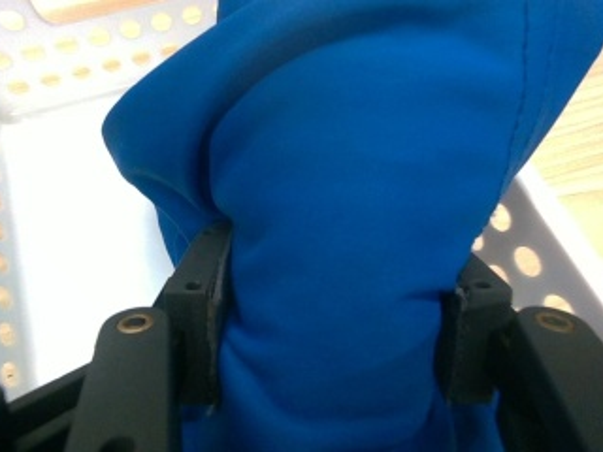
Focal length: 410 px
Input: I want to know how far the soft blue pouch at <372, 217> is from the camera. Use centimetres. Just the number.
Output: 7.0
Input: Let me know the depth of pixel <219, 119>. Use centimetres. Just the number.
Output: 8.1
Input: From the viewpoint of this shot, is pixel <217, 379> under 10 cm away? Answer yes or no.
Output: yes
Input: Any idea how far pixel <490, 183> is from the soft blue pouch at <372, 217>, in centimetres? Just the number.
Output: 2.2
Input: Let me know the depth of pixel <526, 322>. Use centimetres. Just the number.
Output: 6.8
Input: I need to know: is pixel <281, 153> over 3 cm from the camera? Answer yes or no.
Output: yes
